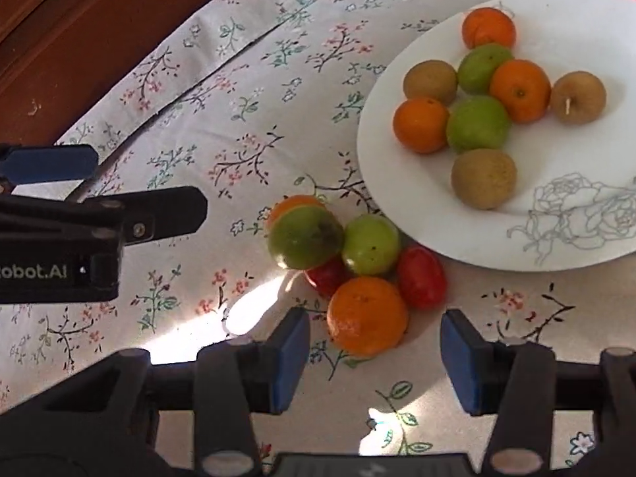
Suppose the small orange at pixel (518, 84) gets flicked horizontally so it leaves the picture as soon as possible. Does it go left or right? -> right
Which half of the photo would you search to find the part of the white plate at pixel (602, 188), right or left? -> right
